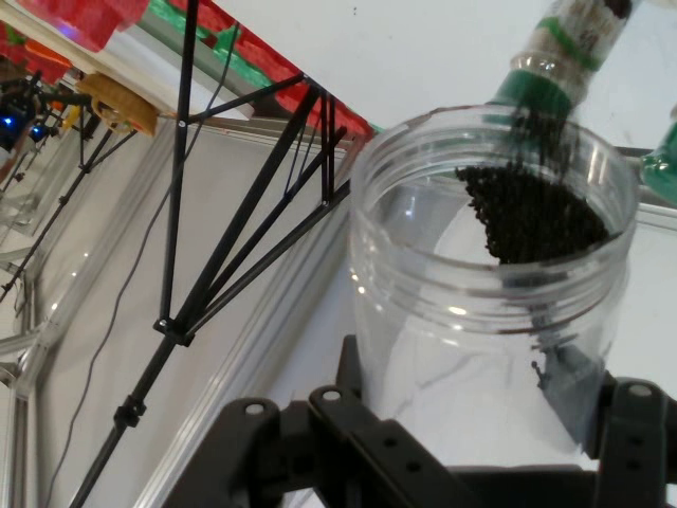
[request] distance camera the point at (215, 192)
[reply] 6.6 feet
[request] how far away is the point at (241, 306) from the jar at (488, 287)
[reply] 4.0 feet
[request] Is the jar at (488, 287) nearer to the point the photo was taken from than the point at (105, 292)? Write 1 for yes and 0 for no.
[reply] 1
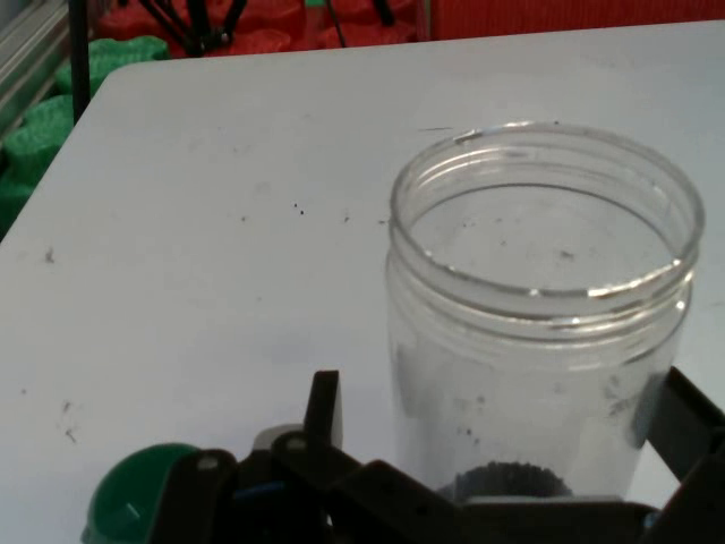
[request] distance camera the point at (402, 25)
[reply] 2.8 feet
[request] how far away is the cap at (142, 493) from the point at (402, 25)
[reply] 2.5 feet
[request] Is the cap at (142, 493) nearer to the point the photo was taken from than the point at (100, 320)? Write 1 for yes and 0 for no.
[reply] 1
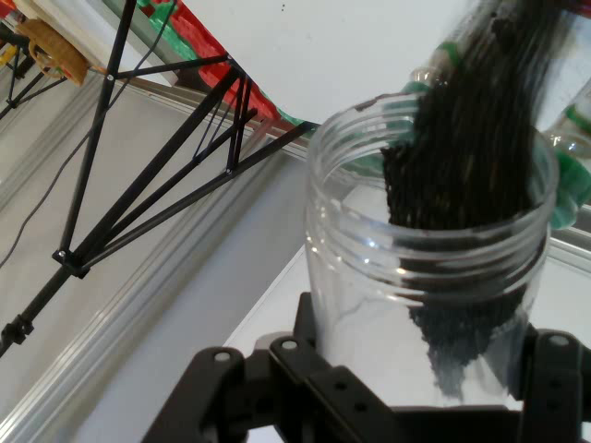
[request] distance camera the point at (275, 133)
[reply] 3.8 feet
[request] how far away is the point at (275, 133) from the point at (574, 160)
[reply] 3.1 feet
[request] Is the point at (18, 131) nearer to the point the photo was taken from than the point at (574, 160)? Write 1 for yes and 0 for no.
[reply] 0
